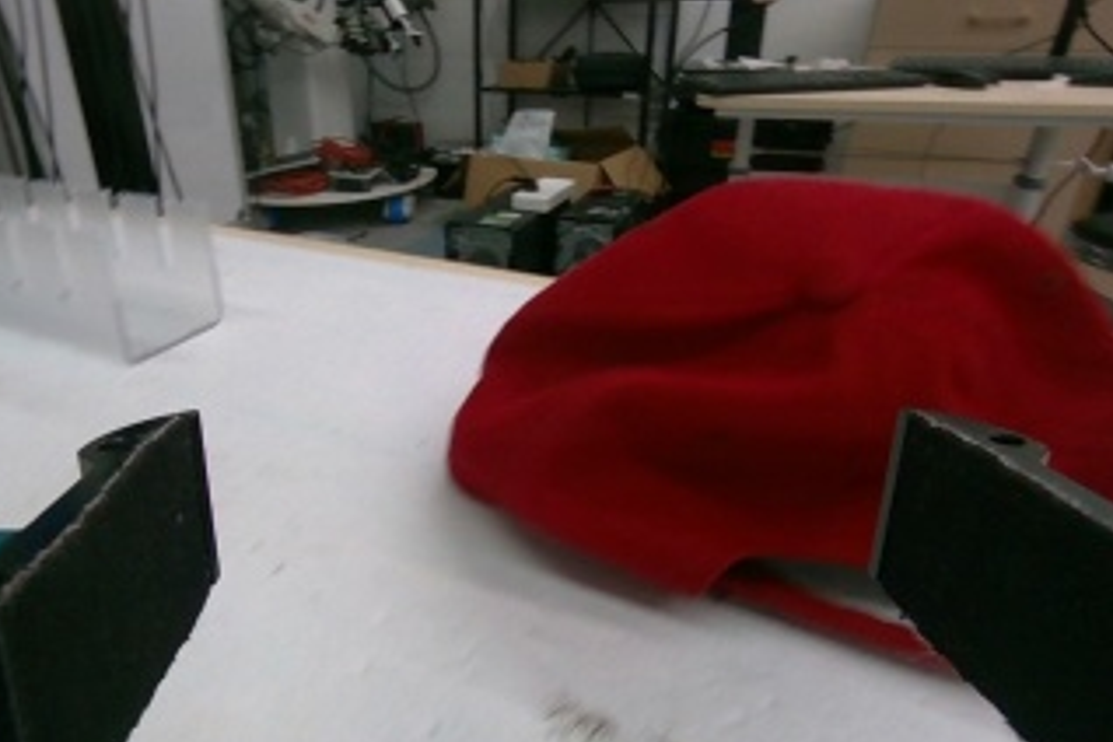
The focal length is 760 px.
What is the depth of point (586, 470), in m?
0.219
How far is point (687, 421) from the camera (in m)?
0.204
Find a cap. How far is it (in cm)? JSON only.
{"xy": [803, 372], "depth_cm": 19.6}
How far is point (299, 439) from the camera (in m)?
0.316
